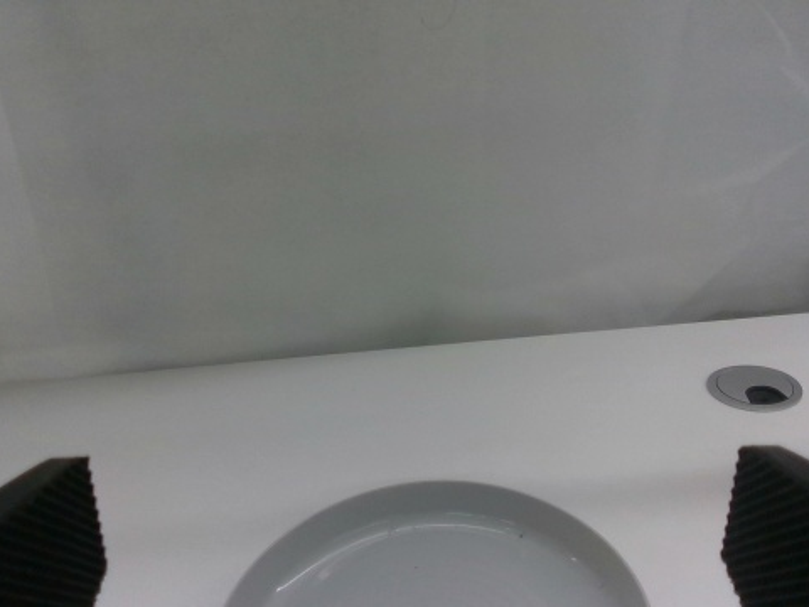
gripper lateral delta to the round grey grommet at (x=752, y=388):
23.1 cm right
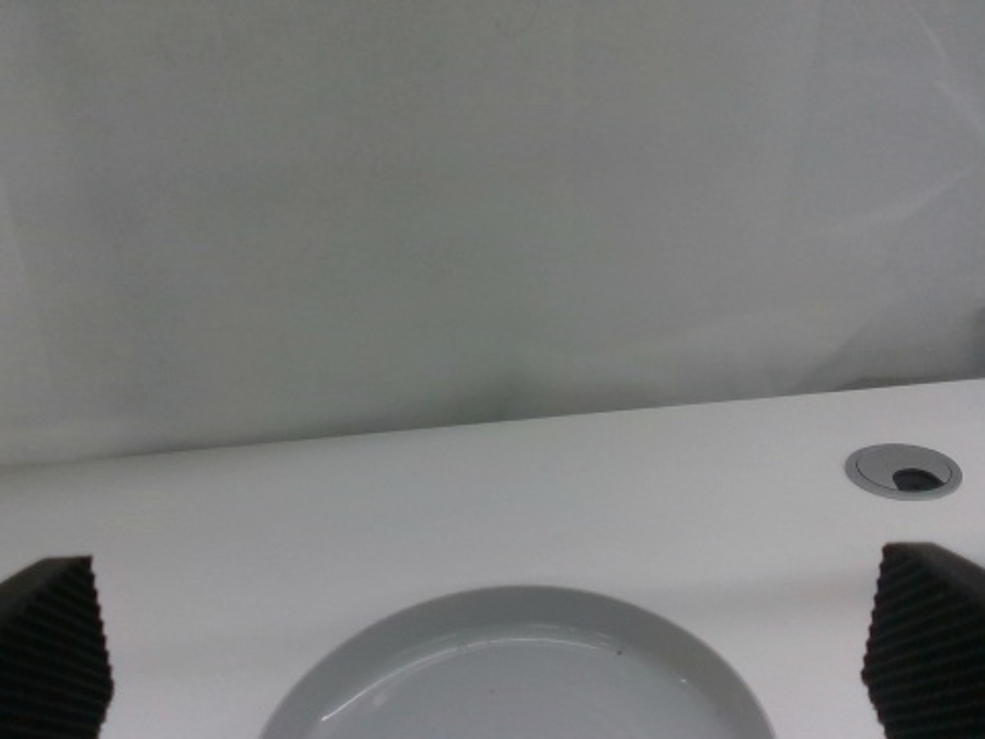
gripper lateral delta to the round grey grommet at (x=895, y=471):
23.0 cm right
